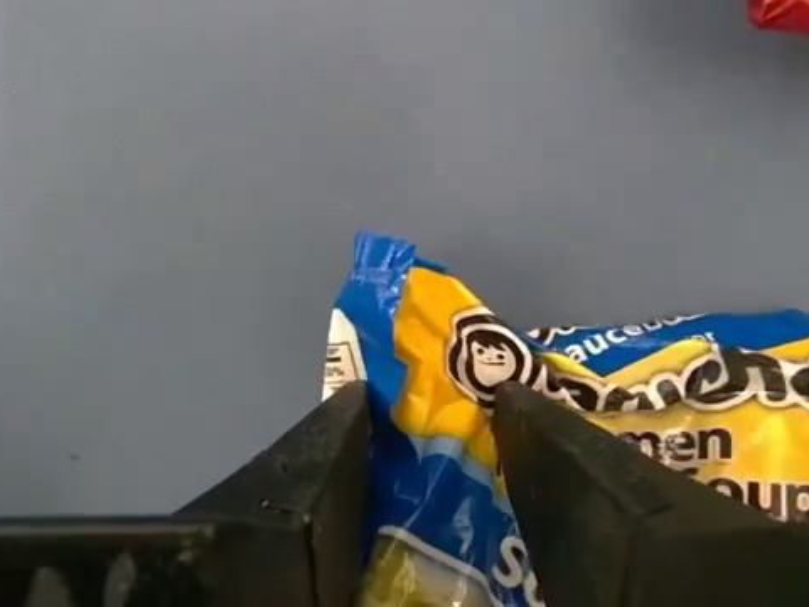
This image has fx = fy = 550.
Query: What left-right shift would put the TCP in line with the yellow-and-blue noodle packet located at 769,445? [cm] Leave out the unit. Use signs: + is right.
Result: 5.9
